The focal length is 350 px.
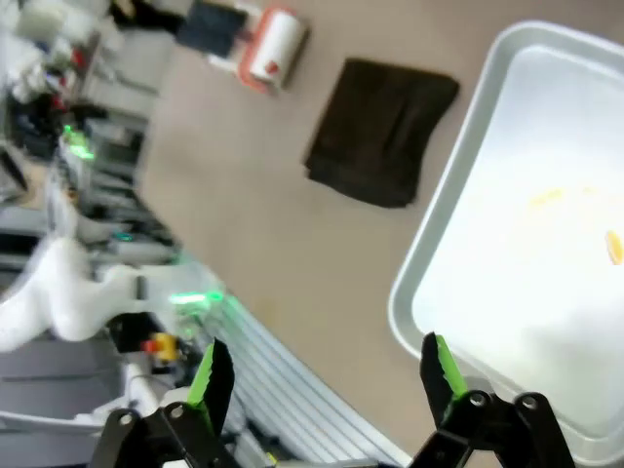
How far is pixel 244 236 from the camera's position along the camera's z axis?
550mm

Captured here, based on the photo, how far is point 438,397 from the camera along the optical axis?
10.4 centimetres

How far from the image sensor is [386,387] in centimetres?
37.4

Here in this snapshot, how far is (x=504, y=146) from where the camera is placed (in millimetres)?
302

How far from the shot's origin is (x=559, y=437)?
0.217 ft

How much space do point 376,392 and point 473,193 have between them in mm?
243

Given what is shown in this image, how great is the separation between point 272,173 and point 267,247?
10.8cm

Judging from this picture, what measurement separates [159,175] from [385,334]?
641 mm

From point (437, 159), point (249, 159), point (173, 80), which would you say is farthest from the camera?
point (173, 80)

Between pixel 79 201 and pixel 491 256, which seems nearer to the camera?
pixel 491 256

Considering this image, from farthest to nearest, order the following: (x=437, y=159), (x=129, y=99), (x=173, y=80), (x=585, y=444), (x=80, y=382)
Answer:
(x=80, y=382) → (x=129, y=99) → (x=173, y=80) → (x=437, y=159) → (x=585, y=444)

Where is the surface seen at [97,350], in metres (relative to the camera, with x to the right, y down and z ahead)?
(-2.207, 1.130, 3.076)

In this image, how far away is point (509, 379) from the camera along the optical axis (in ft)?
0.927

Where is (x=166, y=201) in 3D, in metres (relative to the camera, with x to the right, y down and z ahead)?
(-0.322, -0.086, 0.740)

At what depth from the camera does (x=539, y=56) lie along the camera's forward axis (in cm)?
27.2

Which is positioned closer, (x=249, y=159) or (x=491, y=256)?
(x=491, y=256)

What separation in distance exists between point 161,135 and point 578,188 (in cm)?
83.3

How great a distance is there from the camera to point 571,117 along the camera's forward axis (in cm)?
25.7

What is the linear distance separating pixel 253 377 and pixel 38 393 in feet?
9.872

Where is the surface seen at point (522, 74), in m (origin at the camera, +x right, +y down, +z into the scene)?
(0.210, -0.166, 0.287)

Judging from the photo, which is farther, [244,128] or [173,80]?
[173,80]

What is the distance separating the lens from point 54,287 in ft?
1.925

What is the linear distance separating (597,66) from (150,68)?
285.1cm
